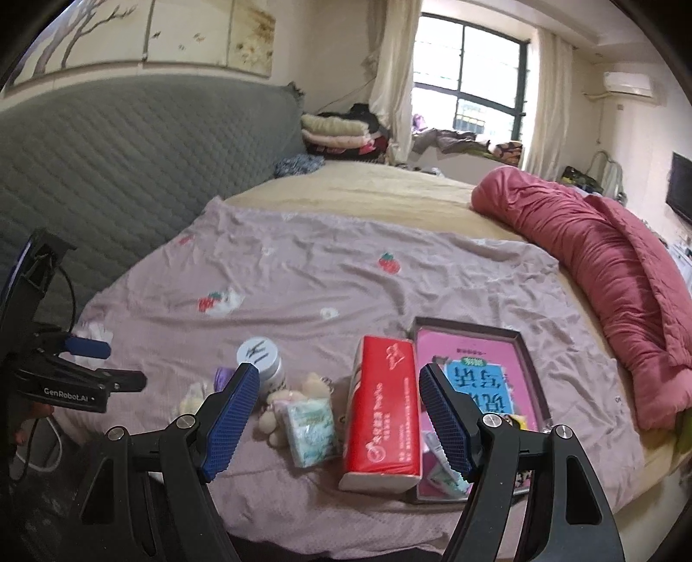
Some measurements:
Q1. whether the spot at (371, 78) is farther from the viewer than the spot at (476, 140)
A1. no

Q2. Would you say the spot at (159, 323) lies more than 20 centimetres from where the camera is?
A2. yes

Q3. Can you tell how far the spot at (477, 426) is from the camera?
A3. 7.4 centimetres

